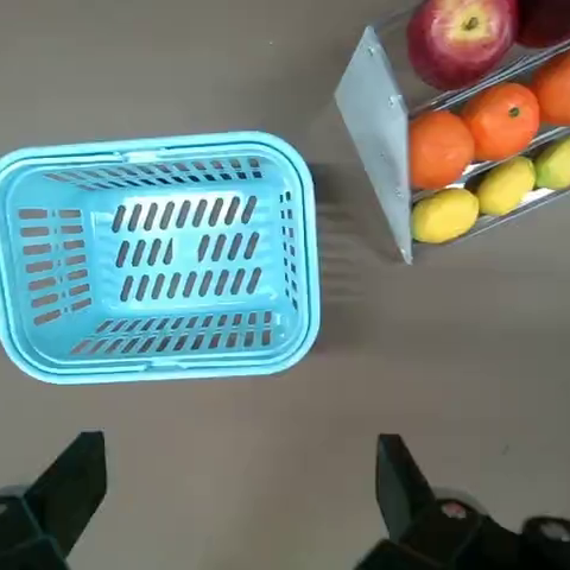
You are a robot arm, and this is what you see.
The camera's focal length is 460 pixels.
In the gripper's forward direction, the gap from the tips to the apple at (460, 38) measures 21.0cm.
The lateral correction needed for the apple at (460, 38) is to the right.
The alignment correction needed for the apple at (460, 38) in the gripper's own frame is 14.6cm to the right and 21.2cm up.
